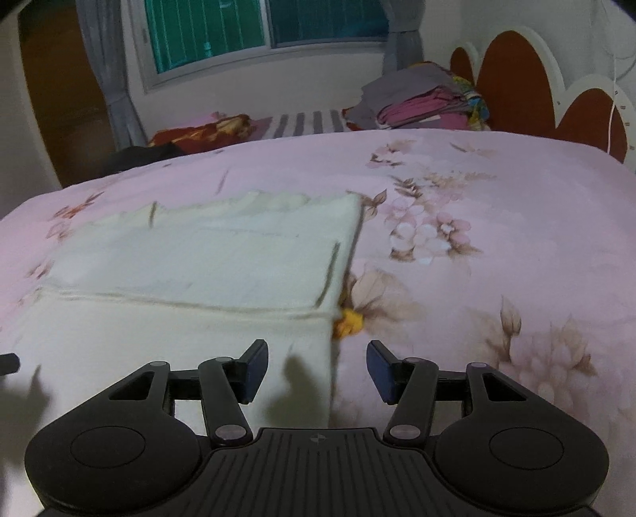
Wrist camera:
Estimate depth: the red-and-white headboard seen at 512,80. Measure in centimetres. 84.6 centimeters.
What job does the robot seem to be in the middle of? It seems to be folding a pale piece of cloth laid out on a bed.
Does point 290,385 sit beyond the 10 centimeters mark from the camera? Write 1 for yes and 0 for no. 1
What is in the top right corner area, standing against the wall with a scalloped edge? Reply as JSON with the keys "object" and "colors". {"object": "headboard", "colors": ["reddish brown", "white"]}
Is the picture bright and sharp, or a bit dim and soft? It is a bit dim and soft, though the main things are still easy to make out.
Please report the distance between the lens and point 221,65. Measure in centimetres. 146.3 centimeters.
